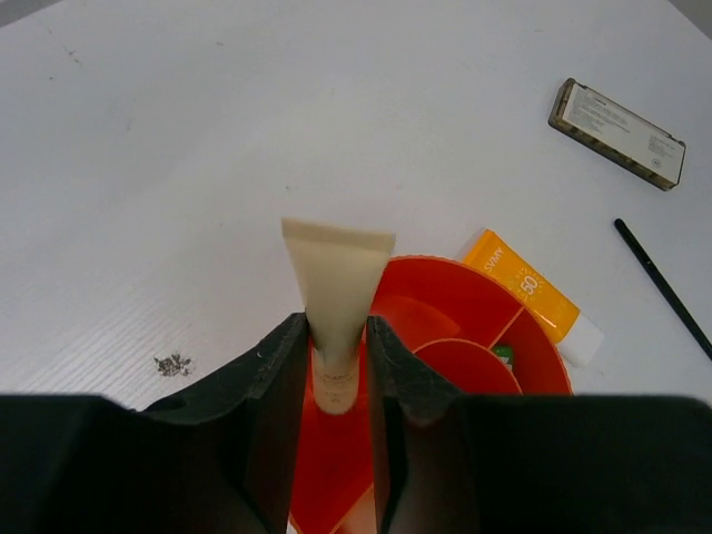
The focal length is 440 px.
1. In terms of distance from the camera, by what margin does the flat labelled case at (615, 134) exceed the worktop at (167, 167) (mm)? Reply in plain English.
Relative to the camera, the flat labelled case at (615, 134) is deeper than the worktop at (167, 167) by 86mm.
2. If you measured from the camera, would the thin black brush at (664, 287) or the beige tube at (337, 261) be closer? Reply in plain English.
Looking at the thin black brush at (664, 287) and the beige tube at (337, 261), the camera sits closer to the beige tube.
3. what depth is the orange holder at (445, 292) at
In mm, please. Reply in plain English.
From the lens, the orange holder at (445, 292) is about 247mm away.
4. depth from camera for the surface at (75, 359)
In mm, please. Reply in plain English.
The camera depth at the surface at (75, 359) is 249mm.
